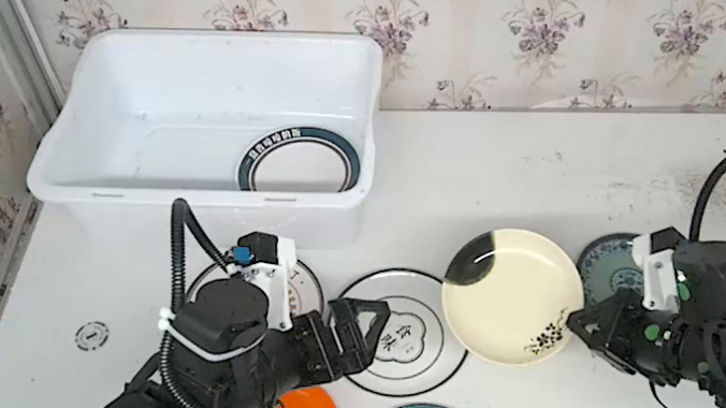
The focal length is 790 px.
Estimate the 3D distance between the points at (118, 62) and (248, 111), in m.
0.204
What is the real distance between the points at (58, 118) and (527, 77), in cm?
69.2
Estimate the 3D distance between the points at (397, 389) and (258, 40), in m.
0.547
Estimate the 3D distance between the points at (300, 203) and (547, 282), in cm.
30.3
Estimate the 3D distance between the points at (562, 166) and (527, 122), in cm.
11.4
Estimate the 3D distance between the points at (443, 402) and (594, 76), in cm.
60.3
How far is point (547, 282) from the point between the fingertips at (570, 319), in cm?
4.6
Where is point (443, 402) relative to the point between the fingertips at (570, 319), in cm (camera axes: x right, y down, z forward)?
-13.3, 11.1, 8.5
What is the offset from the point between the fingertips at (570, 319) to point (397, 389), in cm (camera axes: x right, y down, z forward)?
-18.6, 9.6, 8.4
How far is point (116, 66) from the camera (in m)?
1.157
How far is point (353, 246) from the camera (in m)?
1.071
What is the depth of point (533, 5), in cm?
117.3
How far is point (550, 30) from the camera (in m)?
1.198
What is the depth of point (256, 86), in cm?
119.1
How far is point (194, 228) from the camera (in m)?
0.684
